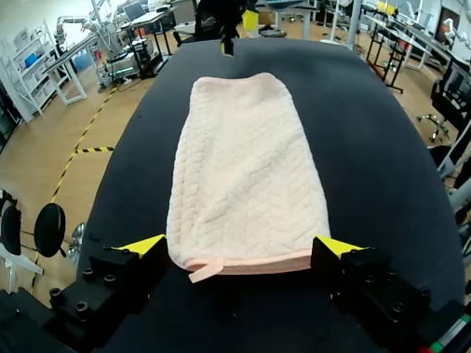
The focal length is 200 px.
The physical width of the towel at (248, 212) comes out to 195 millimetres.
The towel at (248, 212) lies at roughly 222 millimetres from the camera.
